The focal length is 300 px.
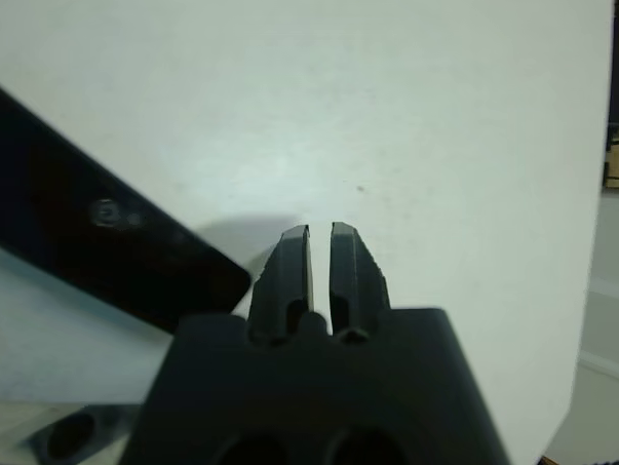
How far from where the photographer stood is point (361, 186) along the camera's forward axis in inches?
5.68

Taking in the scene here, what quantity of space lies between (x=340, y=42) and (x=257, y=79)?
0.138ft

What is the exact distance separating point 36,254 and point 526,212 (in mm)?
310

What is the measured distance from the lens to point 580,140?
0.303 metres

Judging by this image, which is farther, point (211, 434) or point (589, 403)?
point (589, 403)

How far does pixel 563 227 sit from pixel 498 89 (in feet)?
0.678

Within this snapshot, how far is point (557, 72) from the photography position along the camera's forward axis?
24.7cm

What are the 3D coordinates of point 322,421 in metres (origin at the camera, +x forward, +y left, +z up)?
(0.044, -0.002, -0.028)

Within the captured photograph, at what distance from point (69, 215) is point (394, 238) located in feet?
0.448

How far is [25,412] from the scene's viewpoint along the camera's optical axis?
0.279 feet

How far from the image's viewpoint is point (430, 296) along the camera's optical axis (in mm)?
193

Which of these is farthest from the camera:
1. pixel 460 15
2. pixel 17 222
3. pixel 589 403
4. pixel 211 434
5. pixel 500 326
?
pixel 589 403

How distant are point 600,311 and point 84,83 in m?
2.911

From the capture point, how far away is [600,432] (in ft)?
5.572

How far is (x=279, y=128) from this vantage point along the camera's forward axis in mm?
117

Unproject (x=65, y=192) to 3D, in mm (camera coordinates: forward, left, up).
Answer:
(81, 63, 10)

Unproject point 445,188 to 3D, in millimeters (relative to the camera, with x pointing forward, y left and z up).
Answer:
(182, -82, 27)

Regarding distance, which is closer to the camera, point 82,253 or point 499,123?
point 82,253

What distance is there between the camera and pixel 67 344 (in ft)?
0.293

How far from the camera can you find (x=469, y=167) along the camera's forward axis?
19.4 centimetres

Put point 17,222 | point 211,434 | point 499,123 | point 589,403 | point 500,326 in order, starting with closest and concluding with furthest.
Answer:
point 211,434 → point 17,222 → point 499,123 → point 500,326 → point 589,403

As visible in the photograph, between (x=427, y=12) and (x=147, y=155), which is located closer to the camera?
(x=147, y=155)

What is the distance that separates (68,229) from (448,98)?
0.182 meters
